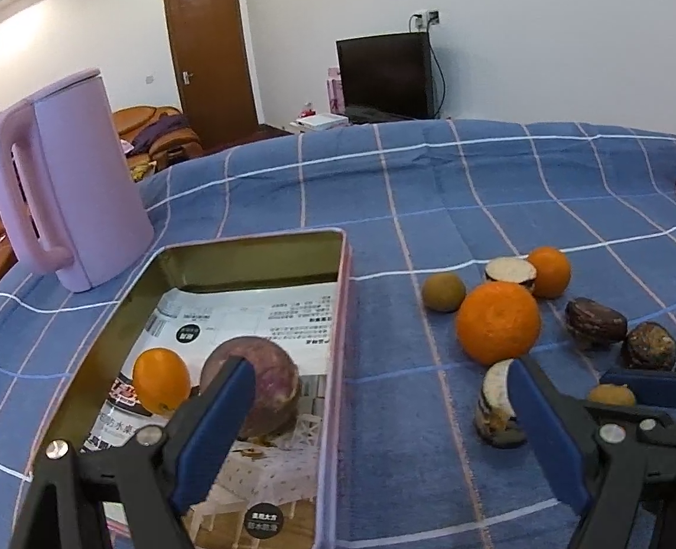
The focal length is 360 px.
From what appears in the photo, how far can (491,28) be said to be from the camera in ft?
3.645

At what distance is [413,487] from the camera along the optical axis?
13.8 cm

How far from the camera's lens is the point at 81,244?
301mm

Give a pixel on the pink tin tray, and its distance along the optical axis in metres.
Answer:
(343, 332), 0.172 metres

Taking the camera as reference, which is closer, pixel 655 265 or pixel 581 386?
pixel 581 386

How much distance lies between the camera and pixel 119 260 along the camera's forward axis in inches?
13.25

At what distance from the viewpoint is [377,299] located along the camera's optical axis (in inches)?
9.71

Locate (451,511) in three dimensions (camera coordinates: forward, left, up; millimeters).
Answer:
(123, -45, -101)

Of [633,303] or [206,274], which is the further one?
[206,274]

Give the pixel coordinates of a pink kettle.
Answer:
(65,183)

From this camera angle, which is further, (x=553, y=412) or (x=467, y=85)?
(x=467, y=85)

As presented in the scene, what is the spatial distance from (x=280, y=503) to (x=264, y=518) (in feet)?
0.035

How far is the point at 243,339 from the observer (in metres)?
0.166

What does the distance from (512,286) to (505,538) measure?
5.12 inches

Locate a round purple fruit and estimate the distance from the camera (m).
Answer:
(266, 384), 0.151 m

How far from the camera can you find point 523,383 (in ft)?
0.306

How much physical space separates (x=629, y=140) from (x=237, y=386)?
1.680 ft

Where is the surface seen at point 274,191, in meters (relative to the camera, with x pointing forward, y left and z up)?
(0.384, 0.071, 0.090)

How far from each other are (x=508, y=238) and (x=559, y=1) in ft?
3.942

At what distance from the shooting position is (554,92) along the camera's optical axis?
39.92 inches
